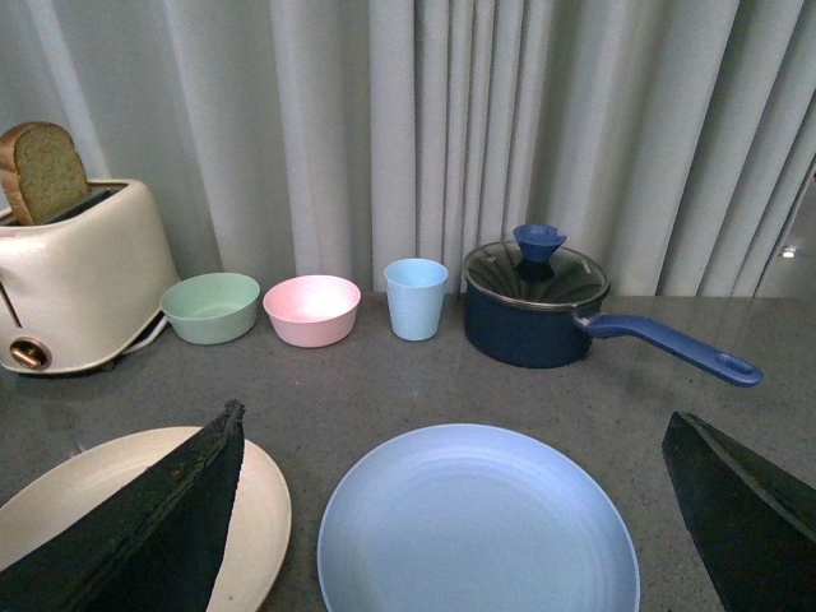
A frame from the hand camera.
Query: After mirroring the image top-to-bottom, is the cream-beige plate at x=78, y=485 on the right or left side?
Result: Left
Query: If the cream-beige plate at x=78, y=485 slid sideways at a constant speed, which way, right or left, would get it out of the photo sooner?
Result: Left
